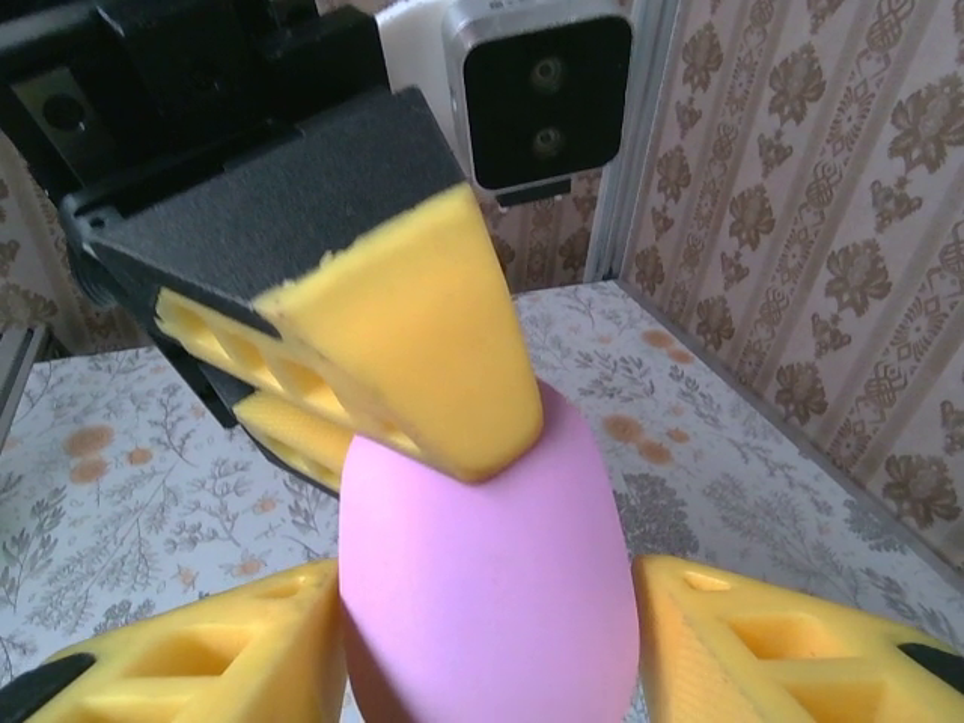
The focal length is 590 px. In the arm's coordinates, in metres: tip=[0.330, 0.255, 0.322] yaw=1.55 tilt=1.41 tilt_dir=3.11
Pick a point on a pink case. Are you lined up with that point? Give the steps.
Pink case: at (487, 594)
Where the gripper would land if it went straight down: (493, 585)
Gap right in the image ≈ -0.003 m
Gap up in the image ≈ -0.011 m
Image right, in the arm's axes = (cos(yaw), sin(yaw)) = (cos(1.55), sin(1.55)) = (0.021, 1.000)
Image up, in the arm's axes = (-sin(yaw), cos(yaw)) = (-1.000, 0.021)
Move = gap right × image right + gap up × image up = -0.003 × (0.021, 1.000) + (-0.011) × (-1.000, 0.021) = (0.011, -0.003) m
Target = tip + move = (0.330, 0.255) + (0.011, -0.003) = (0.341, 0.252) m
Length of the move = √(0.011² + (-0.003)²) = 0.011 m
Lined up (within 0.02 m)? 0.011 < 0.02, so yes
